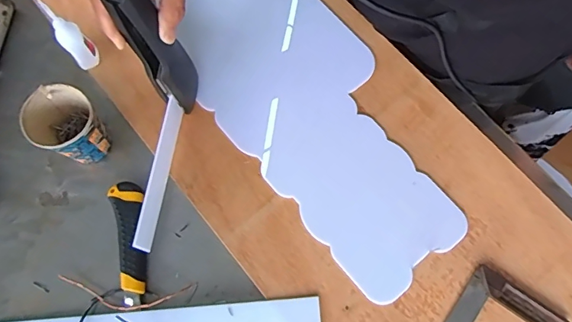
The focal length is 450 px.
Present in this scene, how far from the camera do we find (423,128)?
579 millimetres

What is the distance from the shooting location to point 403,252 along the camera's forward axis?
0.526 m

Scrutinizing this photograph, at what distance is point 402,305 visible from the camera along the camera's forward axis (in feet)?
1.684

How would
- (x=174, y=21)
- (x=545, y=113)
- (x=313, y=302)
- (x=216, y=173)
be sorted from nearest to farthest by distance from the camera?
1. (x=174, y=21)
2. (x=313, y=302)
3. (x=216, y=173)
4. (x=545, y=113)

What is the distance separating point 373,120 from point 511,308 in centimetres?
27.3

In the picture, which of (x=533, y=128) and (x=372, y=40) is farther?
(x=533, y=128)

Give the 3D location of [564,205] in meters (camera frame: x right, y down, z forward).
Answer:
(0.350, 0.056, 0.567)

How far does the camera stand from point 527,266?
52.1 centimetres

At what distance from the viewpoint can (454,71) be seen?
547 millimetres

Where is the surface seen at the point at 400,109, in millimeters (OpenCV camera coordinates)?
(147, -65, 583)

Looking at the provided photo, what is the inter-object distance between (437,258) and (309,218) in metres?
0.158

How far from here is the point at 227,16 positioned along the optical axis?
0.615 m

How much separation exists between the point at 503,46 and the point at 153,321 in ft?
1.552

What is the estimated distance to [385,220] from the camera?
53.9cm

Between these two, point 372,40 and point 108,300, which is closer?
point 108,300

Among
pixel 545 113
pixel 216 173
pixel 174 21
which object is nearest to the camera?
pixel 174 21

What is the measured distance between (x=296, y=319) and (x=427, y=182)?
0.228 m

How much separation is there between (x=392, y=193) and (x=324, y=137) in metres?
0.111

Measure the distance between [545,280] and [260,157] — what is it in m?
0.363

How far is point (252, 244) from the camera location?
0.534 metres

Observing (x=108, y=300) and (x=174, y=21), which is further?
(x=108, y=300)

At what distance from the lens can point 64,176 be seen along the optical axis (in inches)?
22.82

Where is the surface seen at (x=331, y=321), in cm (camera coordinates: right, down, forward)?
(5.2, 18.3, 50.8)
